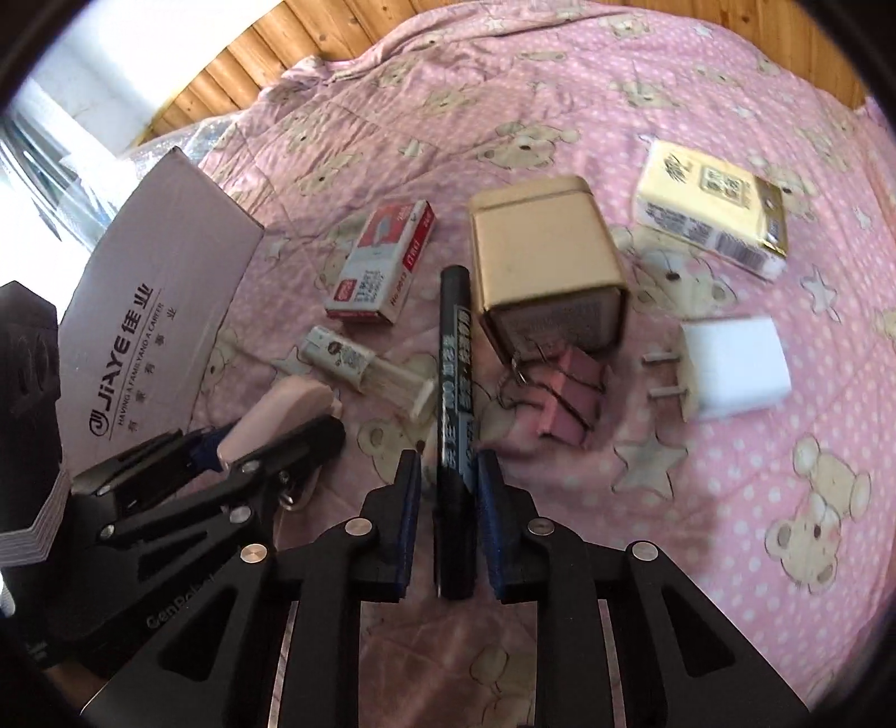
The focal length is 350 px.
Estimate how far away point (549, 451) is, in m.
0.11
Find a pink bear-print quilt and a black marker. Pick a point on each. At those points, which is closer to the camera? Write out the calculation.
Pink bear-print quilt: at (331, 135), depth ~ 28.6 cm
Black marker: at (455, 481), depth ~ 11.3 cm
Depths: 11.3 < 28.6
Answer: black marker
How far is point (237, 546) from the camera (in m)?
0.07
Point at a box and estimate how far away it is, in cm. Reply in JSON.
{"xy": [549, 281], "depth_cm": 9.0}
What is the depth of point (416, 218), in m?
0.16
